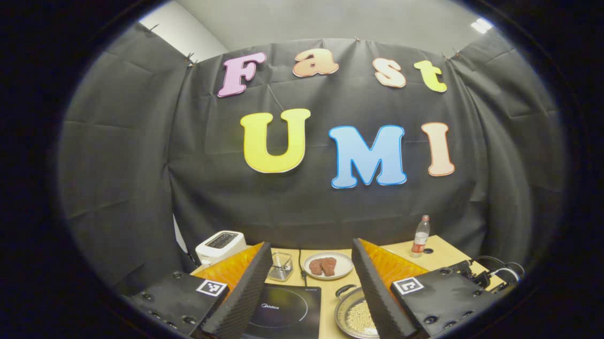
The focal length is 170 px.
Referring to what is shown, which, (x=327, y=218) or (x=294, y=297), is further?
(x=327, y=218)

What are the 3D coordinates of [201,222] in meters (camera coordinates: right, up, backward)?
(-0.609, -0.361, -0.861)

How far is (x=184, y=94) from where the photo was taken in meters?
0.882

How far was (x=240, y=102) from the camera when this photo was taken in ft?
2.827

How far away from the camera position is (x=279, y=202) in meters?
0.777

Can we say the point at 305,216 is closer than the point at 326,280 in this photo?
No

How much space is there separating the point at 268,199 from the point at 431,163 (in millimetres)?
857

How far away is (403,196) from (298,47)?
3.981 ft

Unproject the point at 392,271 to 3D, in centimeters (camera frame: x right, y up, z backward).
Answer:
(5.5, -7.2, -7.7)

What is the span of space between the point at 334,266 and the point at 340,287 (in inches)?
4.61

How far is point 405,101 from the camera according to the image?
0.764 metres

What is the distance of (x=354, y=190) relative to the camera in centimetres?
73.2

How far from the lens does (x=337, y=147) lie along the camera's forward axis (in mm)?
772

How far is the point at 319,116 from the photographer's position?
81.2 cm

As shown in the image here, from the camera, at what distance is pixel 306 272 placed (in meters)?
0.540

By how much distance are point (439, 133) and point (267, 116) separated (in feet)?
3.143

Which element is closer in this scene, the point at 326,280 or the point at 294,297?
the point at 294,297
